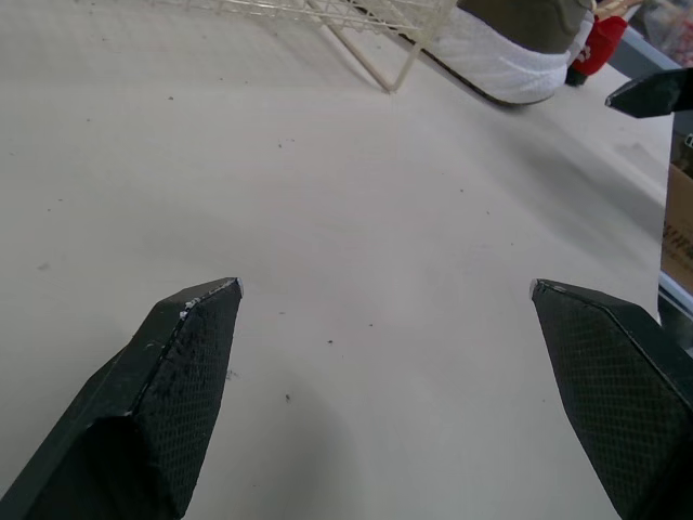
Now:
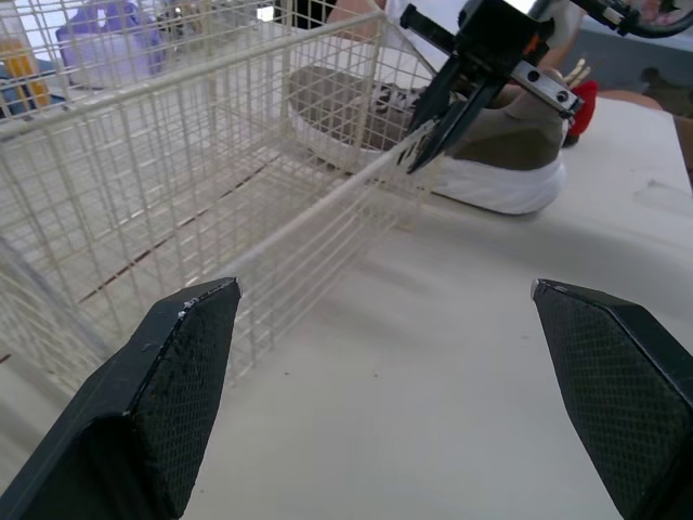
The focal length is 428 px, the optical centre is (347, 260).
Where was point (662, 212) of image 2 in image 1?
[636, 169]
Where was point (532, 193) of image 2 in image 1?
[524, 80]
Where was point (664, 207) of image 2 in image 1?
[640, 166]
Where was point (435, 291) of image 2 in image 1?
[387, 117]
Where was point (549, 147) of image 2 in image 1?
[562, 33]
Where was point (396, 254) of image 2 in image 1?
[359, 72]
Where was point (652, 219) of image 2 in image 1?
[626, 169]
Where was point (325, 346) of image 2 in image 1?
[238, 100]
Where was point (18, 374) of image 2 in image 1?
out of view
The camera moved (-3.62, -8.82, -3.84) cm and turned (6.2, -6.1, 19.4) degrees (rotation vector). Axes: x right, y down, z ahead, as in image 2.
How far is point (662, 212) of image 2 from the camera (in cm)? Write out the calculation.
In image 1: (636, 169)
Lens distortion: small
With the camera's turn undone = (636, 169) rotated by (-6.2, 6.1, -19.4) degrees = (654, 109)
Shift in y = 109 - 212 = -103 px
Pixels from centre = 109 - 260 = -151 px
Depth = (focal length × move down - pixels from centre × move ahead) / shift = (428 × (-8.82) - (-151) × (-3.84)) / (-103) = (-3774.96 - 579.84) / (-103) = -4354.8 / (-103) = 42.3 cm
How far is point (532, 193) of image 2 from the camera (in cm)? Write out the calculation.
In image 1: (524, 80)
Lens distortion: small
With the camera's turn undone = (524, 80) rotated by (-6.2, 6.1, -19.4) degrees = (506, 70)
Shift in y = 70 - 193 = -123 px
Pixels from centre = 70 - 260 = -190 px
Depth = (focal length × move down - pixels from centre × move ahead) / shift = (428 × (-8.82) - (-190) × (-3.84)) / (-123) = (-3774.96 - 729.6) / (-123) = -4504.56 / (-123) = 36.6 cm
